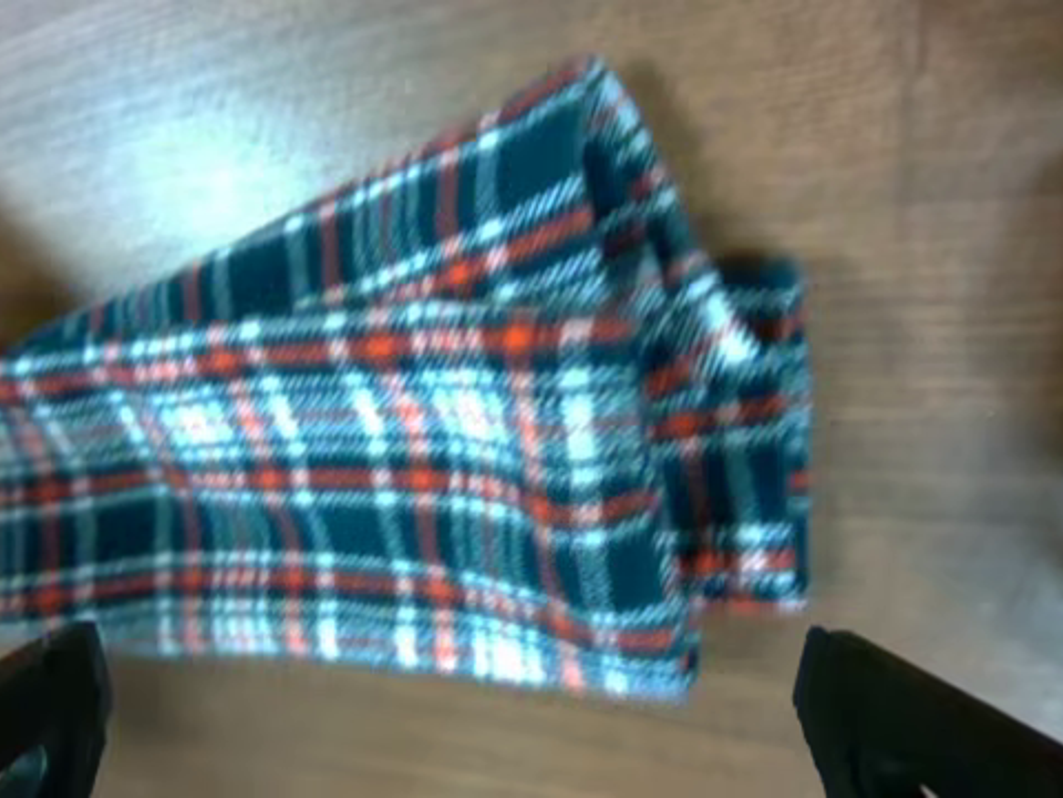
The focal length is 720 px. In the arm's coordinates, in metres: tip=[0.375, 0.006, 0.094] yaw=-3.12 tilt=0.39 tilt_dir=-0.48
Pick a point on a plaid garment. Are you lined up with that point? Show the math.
Plaid garment: at (410, 446)
Spot straight below the gripper: (566, 503)
Error right in the image ≈ -0.044 m
Error up in the image ≈ 0.001 m
Image right, in the arm's axes = (cos(yaw), sin(yaw)) = (cos(-3.12), sin(-3.12)) = (-1.000, -0.022)
Image up, in the arm's axes = (-sin(yaw), cos(yaw)) = (0.022, -1.000)
Move = error right × image right + error up × image up = -0.044 × (-1.000, -0.022) + 0.001 × (0.022, -1.000) = (0.044, 0.000) m
Target = tip + move = (0.375, 0.006) + (0.044, 0.000) = (0.419, 0.006) m
Length of the move = √(0.044² + 0.000²) = 0.044 m
Lined up (within 0.02 m)? 0.044 ≥ 0.02, so no
